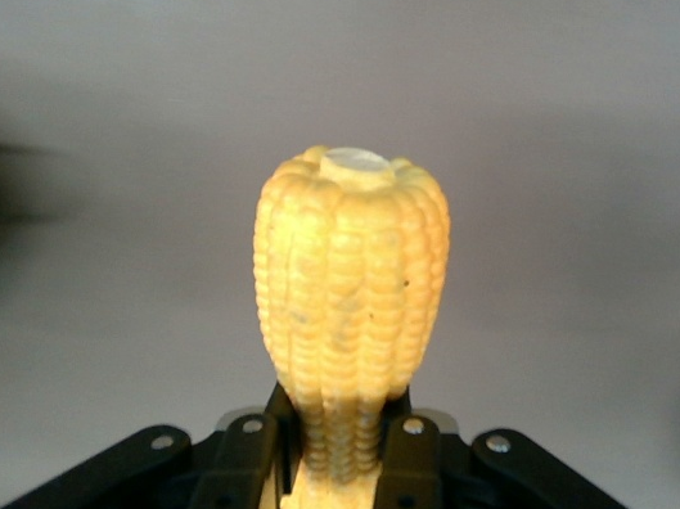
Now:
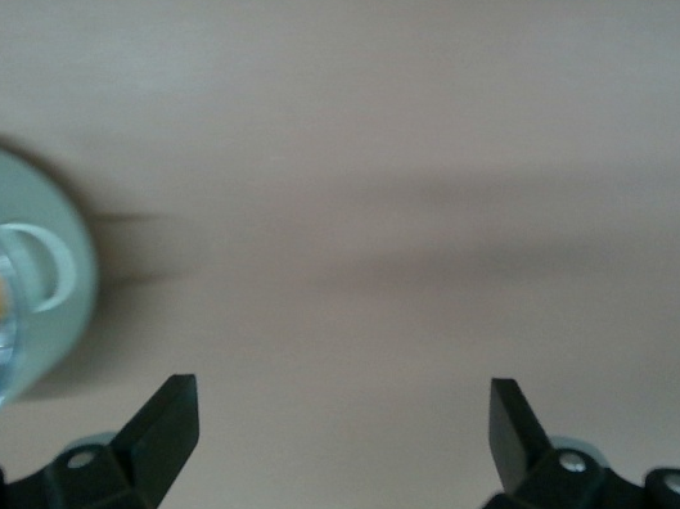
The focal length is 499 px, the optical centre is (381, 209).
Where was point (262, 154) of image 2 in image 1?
[157, 93]
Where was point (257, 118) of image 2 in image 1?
[151, 49]
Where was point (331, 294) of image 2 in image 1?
[234, 262]
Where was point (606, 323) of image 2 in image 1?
[558, 337]
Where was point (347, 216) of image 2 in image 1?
[255, 176]
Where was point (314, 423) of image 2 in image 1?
[214, 393]
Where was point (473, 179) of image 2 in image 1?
[409, 149]
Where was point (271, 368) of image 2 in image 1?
[169, 331]
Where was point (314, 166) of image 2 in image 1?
[217, 113]
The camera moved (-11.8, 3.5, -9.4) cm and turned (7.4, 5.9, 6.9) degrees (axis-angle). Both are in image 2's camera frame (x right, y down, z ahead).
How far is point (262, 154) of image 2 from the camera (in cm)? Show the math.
In image 1: (157, 93)
Lens distortion: small
Corrected for the turn = (157, 93) rotated by (-7.4, -5.9, -6.9) degrees = (88, 186)
Parallax in x = 88 - 262 = -174 px
Pixels from centre = 88 - 381 = -293 px
Depth = (focal length * move right - pixels from centre * move ahead) / parallax = (499 * (-11.8) - (-293) * (-9.4)) / (-174) = (-5888.2 - 2754.2) / (-174) = -8642.4 / (-174) = 49.7 cm
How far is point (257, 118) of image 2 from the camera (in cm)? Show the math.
In image 1: (151, 49)
Lens distortion: small
Corrected for the turn = (151, 49) rotated by (-7.4, -5.9, -6.9) degrees = (79, 143)
Parallax in x = 79 - 257 = -178 px
Pixels from centre = 79 - 381 = -302 px
Depth = (focal length * move right - pixels from centre * move ahead) / parallax = (499 * (-11.8) - (-302) * (-9.4)) / (-178) = (-5888.2 - 2838.8) / (-178) = -8727 / (-178) = 49.0 cm
